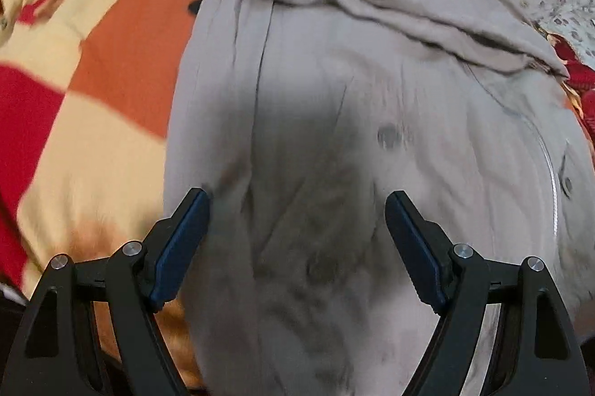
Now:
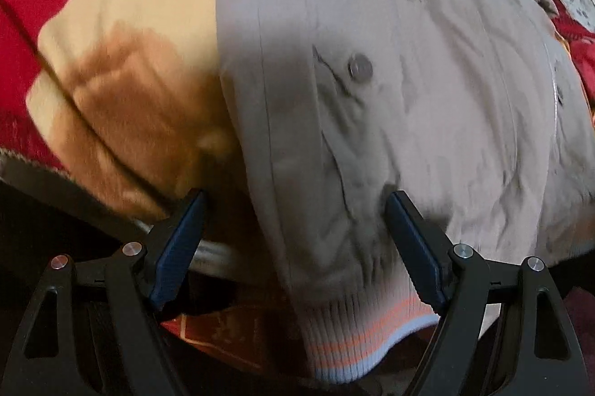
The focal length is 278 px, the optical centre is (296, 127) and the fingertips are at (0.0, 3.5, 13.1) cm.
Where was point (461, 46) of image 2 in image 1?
[449, 203]
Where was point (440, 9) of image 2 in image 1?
[428, 158]
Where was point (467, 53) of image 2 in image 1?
[455, 212]
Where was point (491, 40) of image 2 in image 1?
[485, 189]
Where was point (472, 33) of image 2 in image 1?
[464, 184]
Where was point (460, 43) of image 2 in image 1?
[448, 199]
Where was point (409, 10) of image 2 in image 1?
[390, 164]
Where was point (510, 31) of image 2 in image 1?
[510, 174]
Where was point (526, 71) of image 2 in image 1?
[523, 223]
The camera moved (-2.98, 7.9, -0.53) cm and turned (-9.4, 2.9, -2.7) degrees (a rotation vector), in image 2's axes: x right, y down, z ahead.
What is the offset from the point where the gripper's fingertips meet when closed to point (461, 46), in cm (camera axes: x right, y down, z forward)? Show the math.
In image 1: (449, 203)
Lens distortion: too large to triangulate
Depth ≈ 14.8 cm
Right of the camera ≈ 10.4 cm
Down from the camera ≈ -5.1 cm
Offset = (right, down, depth) - fingertips = (10.4, -5.1, 14.8) - (0.0, 3.5, 13.1) = (10.4, -8.6, 1.7) cm
Between the fingers? no
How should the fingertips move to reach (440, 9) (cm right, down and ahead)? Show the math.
In image 1: (428, 158)
Lens distortion: too large to triangulate
Depth ≈ 15.5 cm
Right of the camera ≈ 9.6 cm
Down from the camera ≈ -7.9 cm
Offset = (right, down, depth) - fingertips = (9.6, -7.9, 15.5) - (0.0, 3.5, 13.1) = (9.6, -11.4, 2.4) cm
Between the fingers? no
